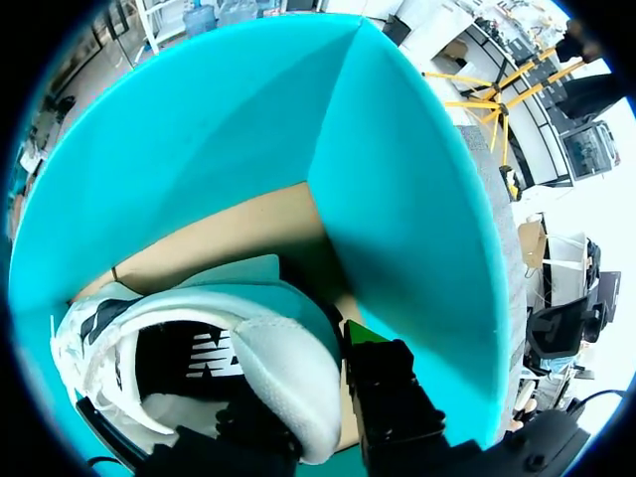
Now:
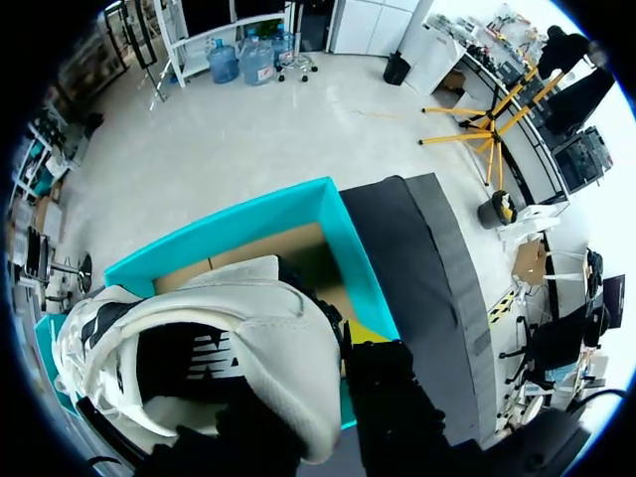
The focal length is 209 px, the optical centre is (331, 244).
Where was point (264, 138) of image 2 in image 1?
hidden
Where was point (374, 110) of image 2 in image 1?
hidden
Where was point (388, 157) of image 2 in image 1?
hidden
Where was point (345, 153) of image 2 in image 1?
hidden
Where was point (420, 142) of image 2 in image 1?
hidden
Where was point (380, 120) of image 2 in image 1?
hidden
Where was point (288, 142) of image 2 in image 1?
hidden
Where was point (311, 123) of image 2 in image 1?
hidden
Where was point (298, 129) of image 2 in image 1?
hidden
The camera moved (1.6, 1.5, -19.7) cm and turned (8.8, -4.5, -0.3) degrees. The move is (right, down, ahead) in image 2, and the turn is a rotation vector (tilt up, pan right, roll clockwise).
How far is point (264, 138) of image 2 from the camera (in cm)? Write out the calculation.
Same point in image 1: hidden, so can't triangulate
Depth ≈ 126.6 cm
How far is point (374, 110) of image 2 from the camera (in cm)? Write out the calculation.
Same point in image 1: hidden, so can't triangulate
Depth ≈ 148.5 cm
